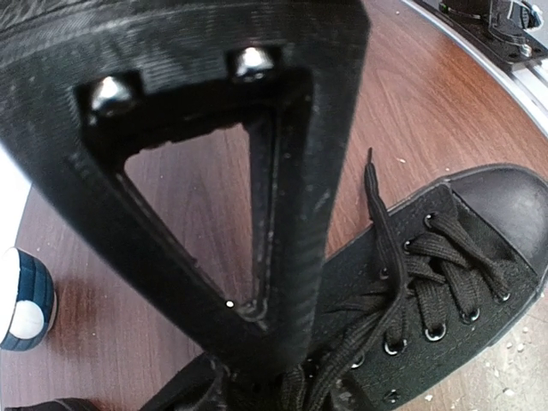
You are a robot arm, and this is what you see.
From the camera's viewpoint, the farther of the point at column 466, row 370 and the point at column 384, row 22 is the point at column 384, row 22.
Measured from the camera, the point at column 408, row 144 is 7 inches away.
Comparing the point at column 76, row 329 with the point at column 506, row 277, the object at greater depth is the point at column 76, row 329.
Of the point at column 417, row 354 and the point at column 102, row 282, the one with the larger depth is the point at column 102, row 282.
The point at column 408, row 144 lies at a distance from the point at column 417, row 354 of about 6 inches.
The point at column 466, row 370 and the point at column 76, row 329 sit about 13 inches from each other.
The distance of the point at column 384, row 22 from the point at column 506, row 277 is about 12 inches.
